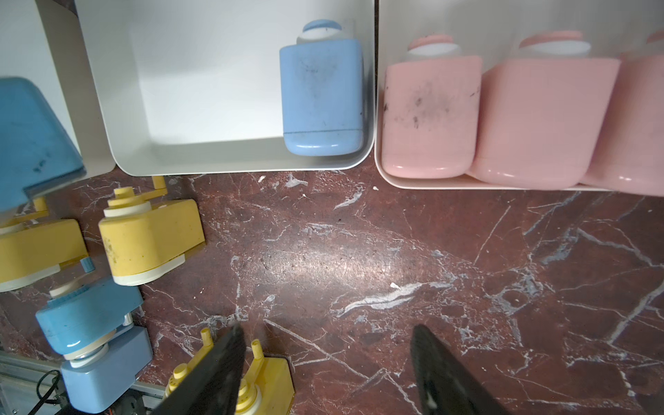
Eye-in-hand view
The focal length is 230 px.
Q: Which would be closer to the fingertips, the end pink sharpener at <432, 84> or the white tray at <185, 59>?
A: end pink sharpener
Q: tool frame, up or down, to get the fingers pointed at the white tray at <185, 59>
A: up
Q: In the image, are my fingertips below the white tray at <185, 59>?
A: yes
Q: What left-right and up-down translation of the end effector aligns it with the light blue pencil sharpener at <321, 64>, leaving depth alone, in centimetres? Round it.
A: left: 0, then up: 10
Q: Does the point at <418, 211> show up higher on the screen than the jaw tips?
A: yes
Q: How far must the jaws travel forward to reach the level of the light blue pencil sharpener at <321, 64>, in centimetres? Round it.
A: 10
